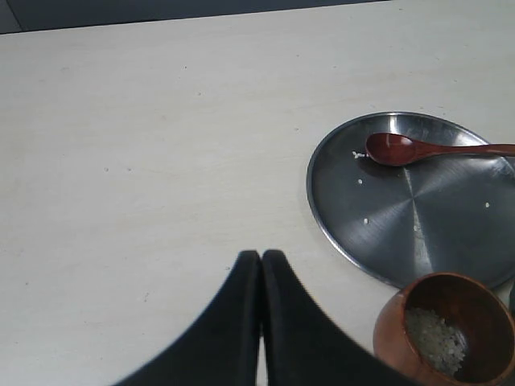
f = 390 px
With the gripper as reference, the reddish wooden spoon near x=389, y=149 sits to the right.
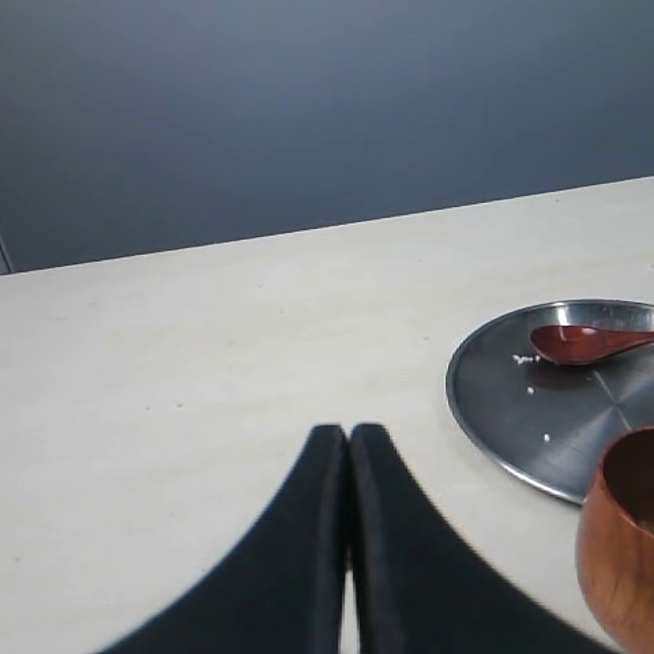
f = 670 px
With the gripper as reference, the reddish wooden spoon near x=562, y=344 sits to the right.
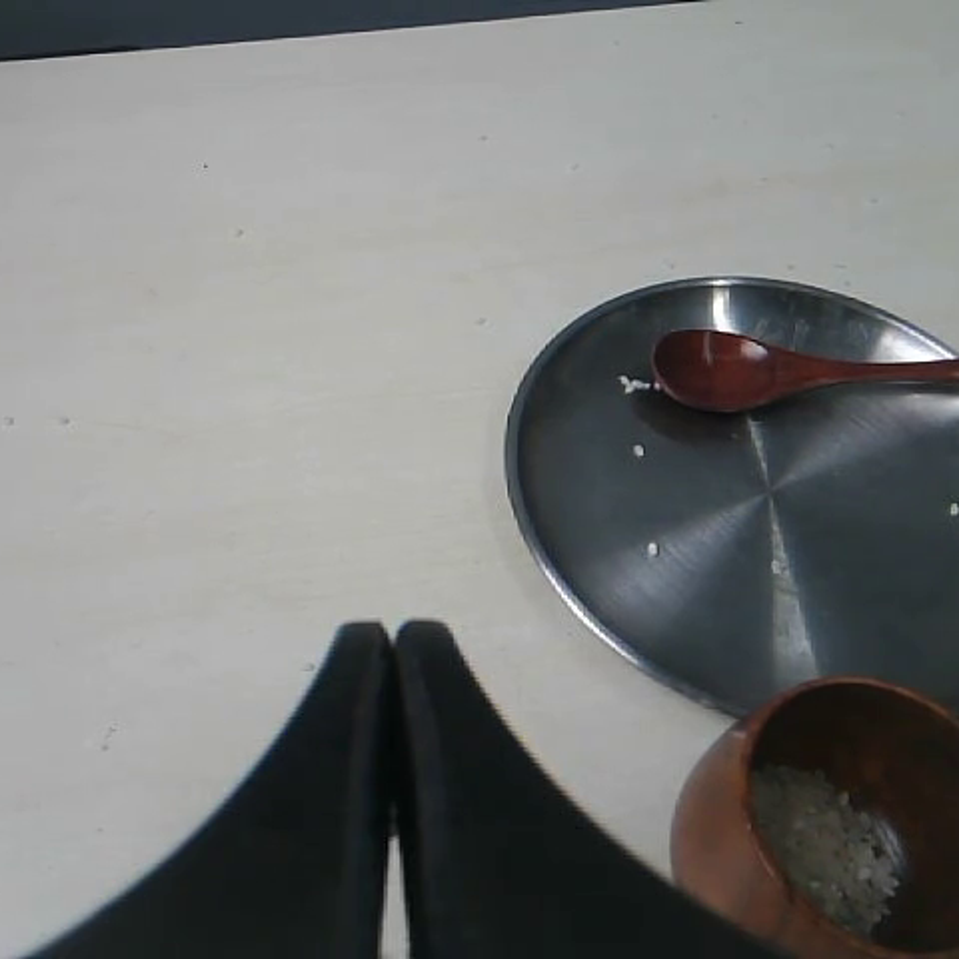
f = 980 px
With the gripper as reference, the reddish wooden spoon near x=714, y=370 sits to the right.
